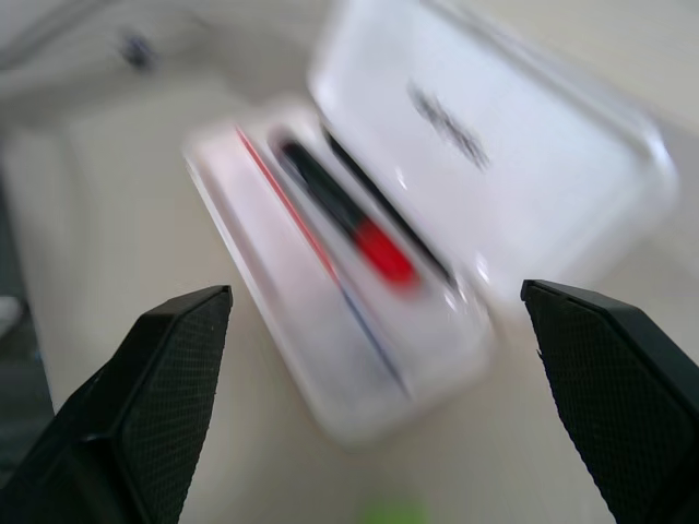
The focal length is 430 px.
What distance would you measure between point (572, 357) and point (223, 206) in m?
0.242

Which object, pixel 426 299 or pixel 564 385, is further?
pixel 426 299

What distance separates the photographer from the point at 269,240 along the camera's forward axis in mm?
263

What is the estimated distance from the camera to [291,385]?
0.210 meters

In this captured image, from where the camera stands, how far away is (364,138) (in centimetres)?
29.0

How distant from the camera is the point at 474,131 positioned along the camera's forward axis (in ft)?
0.765

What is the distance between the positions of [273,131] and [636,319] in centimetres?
29.0

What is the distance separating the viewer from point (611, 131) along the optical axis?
0.180 metres

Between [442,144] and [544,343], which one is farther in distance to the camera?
[442,144]

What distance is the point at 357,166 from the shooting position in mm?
292

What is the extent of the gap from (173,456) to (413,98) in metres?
0.240

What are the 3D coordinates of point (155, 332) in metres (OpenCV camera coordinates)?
(-0.030, 0.012, 0.070)

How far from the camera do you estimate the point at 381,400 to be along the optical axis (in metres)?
0.203

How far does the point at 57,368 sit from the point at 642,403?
256 millimetres

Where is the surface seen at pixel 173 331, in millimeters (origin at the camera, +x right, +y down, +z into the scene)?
(-28, 12, 71)

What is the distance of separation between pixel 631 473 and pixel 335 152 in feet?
0.871

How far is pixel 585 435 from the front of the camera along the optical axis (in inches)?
2.99

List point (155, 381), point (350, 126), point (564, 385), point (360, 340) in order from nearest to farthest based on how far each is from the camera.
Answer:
point (155, 381) < point (564, 385) < point (360, 340) < point (350, 126)

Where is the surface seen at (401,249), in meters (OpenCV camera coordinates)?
(0.034, -0.007, 0.251)

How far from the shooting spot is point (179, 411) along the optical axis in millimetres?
70

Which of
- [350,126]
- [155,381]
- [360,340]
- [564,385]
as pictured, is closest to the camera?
[155,381]

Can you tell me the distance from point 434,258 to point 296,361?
97mm

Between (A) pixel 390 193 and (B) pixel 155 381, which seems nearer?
(B) pixel 155 381
